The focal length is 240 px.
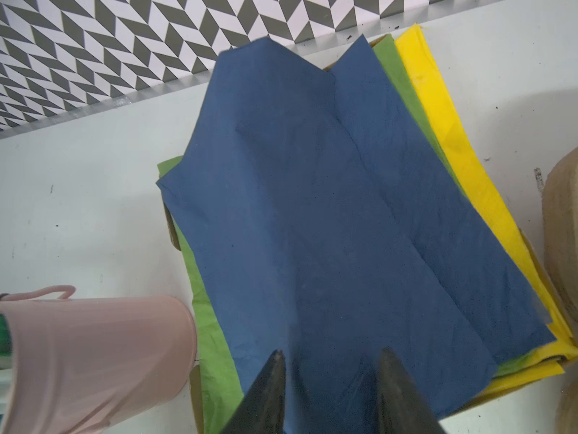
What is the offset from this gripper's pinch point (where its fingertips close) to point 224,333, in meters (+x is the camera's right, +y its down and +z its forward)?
(-0.056, 0.018, 0.069)

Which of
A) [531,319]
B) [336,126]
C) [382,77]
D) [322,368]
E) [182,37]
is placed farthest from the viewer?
[182,37]

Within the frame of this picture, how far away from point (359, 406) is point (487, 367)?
6.8 centimetres

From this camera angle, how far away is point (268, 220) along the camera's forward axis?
0.369 ft

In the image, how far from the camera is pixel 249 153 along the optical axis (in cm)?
12.4

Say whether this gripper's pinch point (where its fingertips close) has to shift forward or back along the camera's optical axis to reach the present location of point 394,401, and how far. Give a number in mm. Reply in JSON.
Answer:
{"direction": "back", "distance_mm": 27}

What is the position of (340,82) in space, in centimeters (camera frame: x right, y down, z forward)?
(4.1, -9.6, 18.5)

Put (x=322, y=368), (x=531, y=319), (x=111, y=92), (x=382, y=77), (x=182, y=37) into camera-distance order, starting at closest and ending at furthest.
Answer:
(x=322, y=368) < (x=531, y=319) < (x=382, y=77) < (x=182, y=37) < (x=111, y=92)

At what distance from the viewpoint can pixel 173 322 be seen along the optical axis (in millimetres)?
207

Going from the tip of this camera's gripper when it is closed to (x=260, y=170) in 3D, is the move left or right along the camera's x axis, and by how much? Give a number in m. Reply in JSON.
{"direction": "left", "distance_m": 0.027}

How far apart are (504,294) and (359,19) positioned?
0.272m

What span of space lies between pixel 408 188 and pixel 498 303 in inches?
2.94

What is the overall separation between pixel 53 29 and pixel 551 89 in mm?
475

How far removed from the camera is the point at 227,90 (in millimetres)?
137

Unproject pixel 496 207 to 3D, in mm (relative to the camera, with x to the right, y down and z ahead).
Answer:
(117, -5, 127)

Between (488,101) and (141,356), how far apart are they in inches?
12.57

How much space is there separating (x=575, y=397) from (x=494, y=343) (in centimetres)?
5.2

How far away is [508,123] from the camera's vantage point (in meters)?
0.177

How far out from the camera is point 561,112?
16.5 cm

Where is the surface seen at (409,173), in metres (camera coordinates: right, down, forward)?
(0.079, -0.026, 0.152)

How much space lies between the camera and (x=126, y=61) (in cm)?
31.8

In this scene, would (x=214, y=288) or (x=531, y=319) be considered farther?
(x=214, y=288)

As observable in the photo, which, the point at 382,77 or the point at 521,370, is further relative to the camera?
the point at 382,77

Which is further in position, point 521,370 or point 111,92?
point 111,92

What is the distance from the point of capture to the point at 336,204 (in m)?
0.126

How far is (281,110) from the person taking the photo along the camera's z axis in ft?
0.451

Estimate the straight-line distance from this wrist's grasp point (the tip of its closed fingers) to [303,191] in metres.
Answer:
0.072
